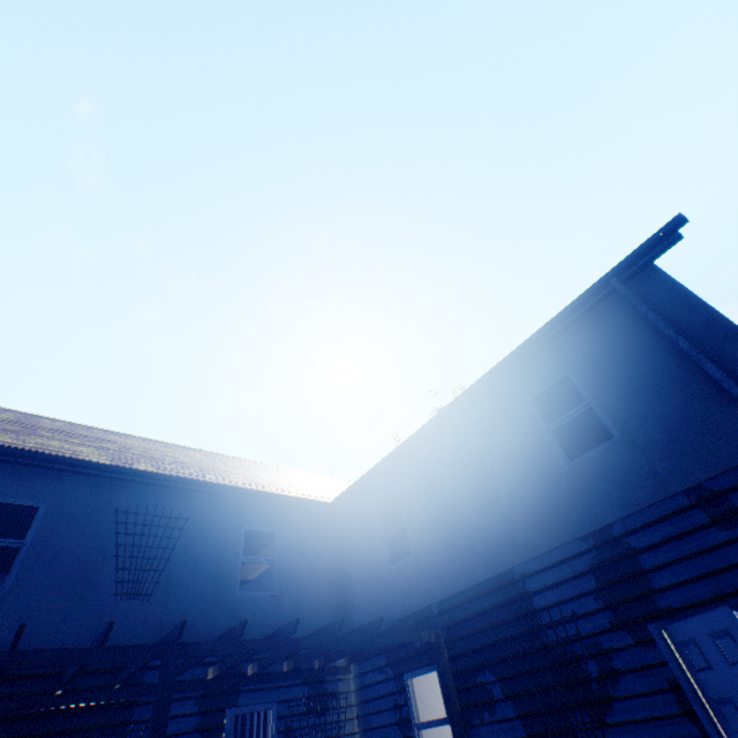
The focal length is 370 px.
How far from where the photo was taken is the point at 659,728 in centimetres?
446

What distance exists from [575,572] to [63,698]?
27.4 ft

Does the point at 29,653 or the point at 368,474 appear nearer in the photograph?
the point at 29,653

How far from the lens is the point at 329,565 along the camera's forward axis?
10.2 metres

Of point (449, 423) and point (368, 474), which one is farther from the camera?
point (368, 474)

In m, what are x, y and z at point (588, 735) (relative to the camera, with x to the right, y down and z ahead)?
(2.95, 4.91, 4.95)

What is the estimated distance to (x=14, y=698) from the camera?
221 inches

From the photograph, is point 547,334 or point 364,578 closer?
point 547,334

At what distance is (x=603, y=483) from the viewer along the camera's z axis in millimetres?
5801

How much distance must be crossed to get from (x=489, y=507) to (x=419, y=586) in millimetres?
2454

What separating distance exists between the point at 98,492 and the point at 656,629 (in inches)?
399

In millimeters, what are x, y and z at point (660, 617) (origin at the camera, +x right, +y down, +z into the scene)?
(3770, 3217, 4777)

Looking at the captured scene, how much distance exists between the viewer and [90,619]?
6.68 metres

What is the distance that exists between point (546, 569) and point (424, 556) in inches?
109

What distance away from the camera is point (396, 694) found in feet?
24.7

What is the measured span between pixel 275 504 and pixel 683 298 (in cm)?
1011

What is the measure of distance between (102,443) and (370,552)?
8.26 m

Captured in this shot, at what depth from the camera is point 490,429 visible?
7836 mm

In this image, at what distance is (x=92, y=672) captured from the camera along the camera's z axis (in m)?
6.29

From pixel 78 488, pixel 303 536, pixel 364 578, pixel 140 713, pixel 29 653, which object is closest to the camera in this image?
pixel 29 653

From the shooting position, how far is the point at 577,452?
14.6 m

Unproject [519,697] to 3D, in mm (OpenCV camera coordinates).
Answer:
(2347, 5116, 5754)

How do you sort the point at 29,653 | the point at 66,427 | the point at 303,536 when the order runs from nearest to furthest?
the point at 29,653, the point at 303,536, the point at 66,427
